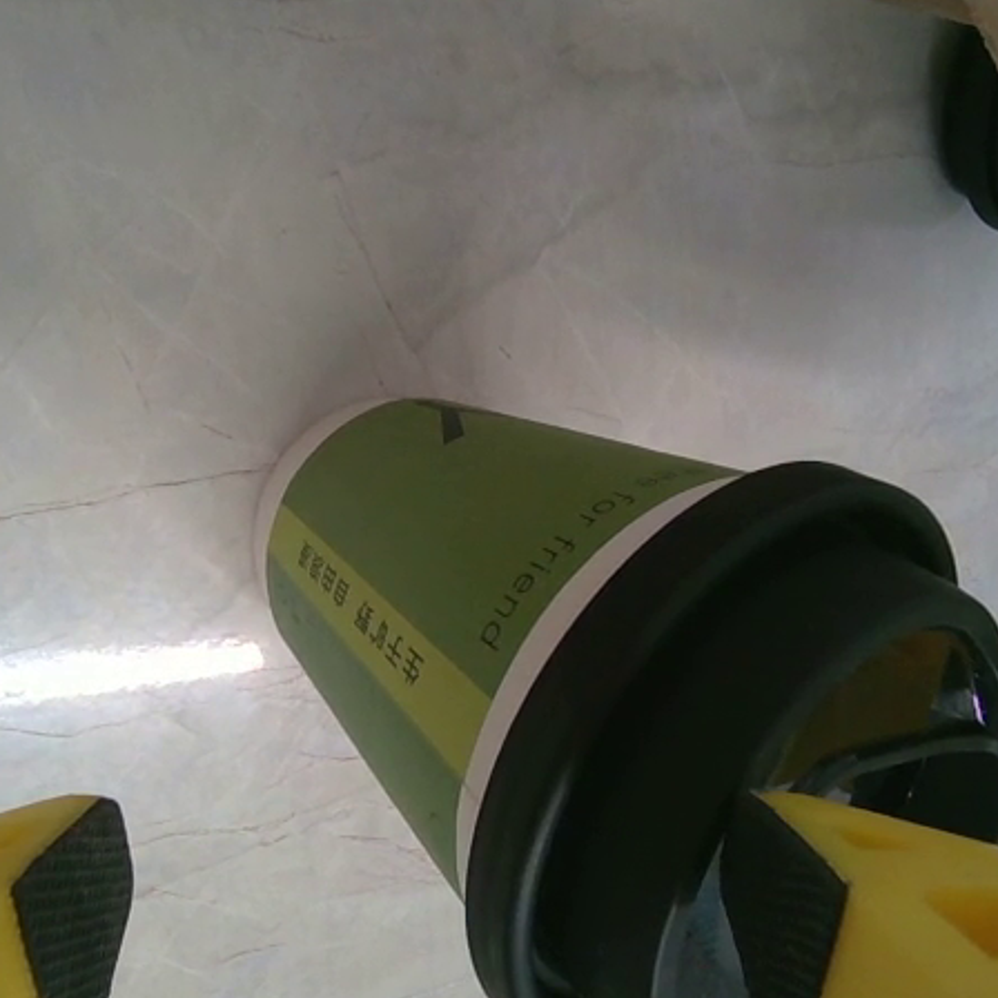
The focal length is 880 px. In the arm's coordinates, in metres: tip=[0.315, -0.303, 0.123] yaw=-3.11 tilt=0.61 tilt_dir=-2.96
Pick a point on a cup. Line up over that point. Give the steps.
Cup: pixel (431, 573)
Spot straight below the gripper: (120, 533)
Error right in the image ≈ 0.023 m
Error up in the image ≈ 0.012 m, after correcting for the viewing angle (in raw pixels, the point is below the landing spot)
Image right, in the arm's axes = (cos(yaw), sin(yaw)) = (cos(-3.11), sin(-3.11)) = (-1.000, -0.032)
Image up, in the arm's axes = (-sin(yaw), cos(yaw)) = (0.032, -1.000)
Move = error right × image right + error up × image up = 0.023 × (-1.000, -0.032) + 0.012 × (0.032, -1.000) = (-0.023, -0.013) m
Target = tip + move = (0.315, -0.303) + (-0.023, -0.013) = (0.292, -0.316) m
Distance to move = √((-0.023)² + (-0.013)²) = 0.026 m
Lined up before moving (within 0.02 m)? 0.026 ≥ 0.02, so no
